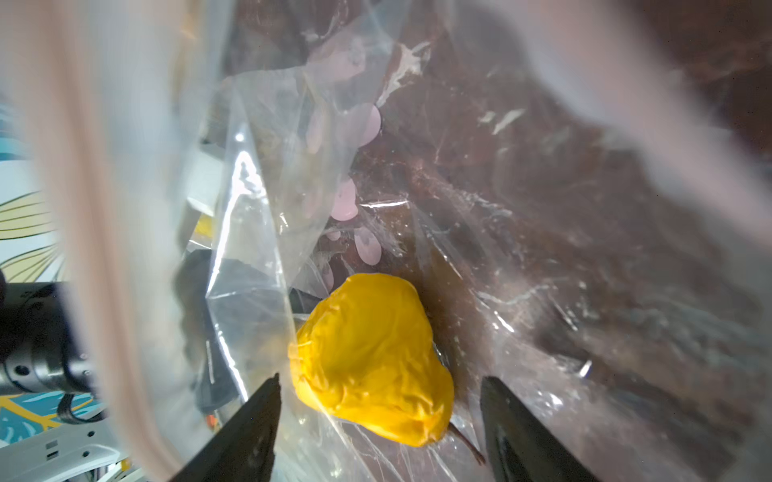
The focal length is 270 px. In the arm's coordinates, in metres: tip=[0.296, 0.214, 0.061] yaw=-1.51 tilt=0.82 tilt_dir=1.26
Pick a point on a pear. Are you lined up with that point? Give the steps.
Pear: pixel (371, 354)
Going straight down, the gripper lands at: (459, 332)
Error right in the image ≈ -0.019 m
Error up in the image ≈ -0.001 m
Image right, in the arm's axes = (cos(yaw), sin(yaw)) = (cos(-1.51), sin(-1.51)) = (0.061, -0.998)
Image up, in the arm's axes = (-sin(yaw), cos(yaw)) = (0.998, 0.061)
Move = error right * image right + error up * image up = -0.019 * (0.061, -0.998) + (-0.001) * (0.998, 0.061) = (-0.002, 0.019) m
Target = tip + move = (0.296, 0.214) + (-0.002, 0.019) = (0.294, 0.233) m
Distance to move = sqrt((-0.002)^2 + 0.019^2) = 0.019 m
Lined up (within 0.02 m)? 0.019 < 0.02, so yes
